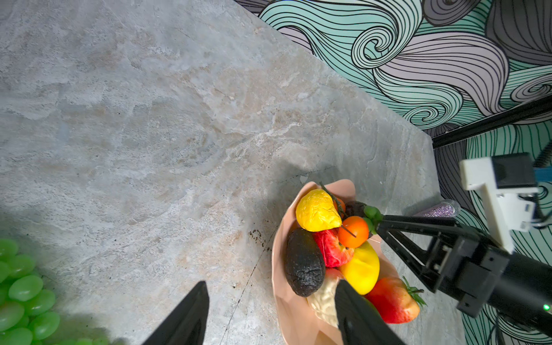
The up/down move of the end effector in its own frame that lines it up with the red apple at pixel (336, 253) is 130 mm down.
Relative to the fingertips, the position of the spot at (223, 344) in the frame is lower.
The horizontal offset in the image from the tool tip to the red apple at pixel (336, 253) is 96 mm right.
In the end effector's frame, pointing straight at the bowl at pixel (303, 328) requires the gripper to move down.
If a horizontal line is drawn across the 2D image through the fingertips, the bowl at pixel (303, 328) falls below it.
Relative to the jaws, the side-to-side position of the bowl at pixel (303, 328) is 45 mm right.
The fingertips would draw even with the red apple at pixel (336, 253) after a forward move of 142 mm.
